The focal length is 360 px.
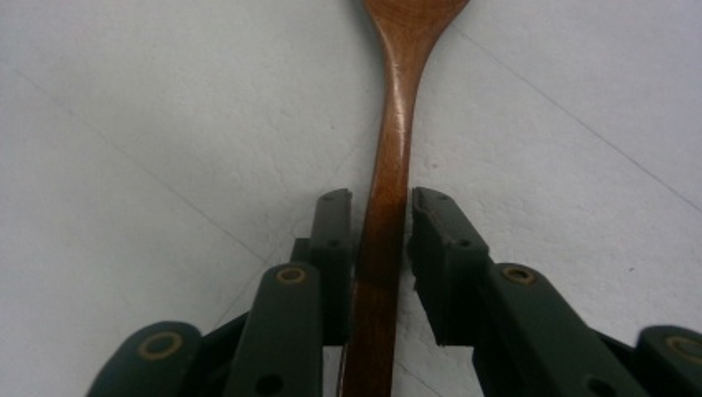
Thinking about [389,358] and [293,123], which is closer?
[389,358]

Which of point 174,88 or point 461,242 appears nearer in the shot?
point 461,242

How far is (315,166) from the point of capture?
0.11 m

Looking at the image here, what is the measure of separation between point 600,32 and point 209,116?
122mm

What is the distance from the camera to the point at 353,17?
109mm

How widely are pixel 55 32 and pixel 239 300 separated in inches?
3.94

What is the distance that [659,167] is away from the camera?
0.358ft

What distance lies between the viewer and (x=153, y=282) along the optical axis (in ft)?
0.36

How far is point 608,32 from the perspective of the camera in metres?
0.11

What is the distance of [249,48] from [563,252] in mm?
115

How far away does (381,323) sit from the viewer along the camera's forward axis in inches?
3.52

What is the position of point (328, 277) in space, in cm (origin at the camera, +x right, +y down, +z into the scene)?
(-0.4, 1.6, 7.1)

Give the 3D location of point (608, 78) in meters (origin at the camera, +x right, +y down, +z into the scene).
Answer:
(0.079, -0.036, 0.109)

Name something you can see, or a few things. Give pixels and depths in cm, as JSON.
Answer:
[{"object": "spoon", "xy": [389, 149], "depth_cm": 9.0}]

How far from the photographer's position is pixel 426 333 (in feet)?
0.36

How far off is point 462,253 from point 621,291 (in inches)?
3.01

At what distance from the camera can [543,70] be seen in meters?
0.11
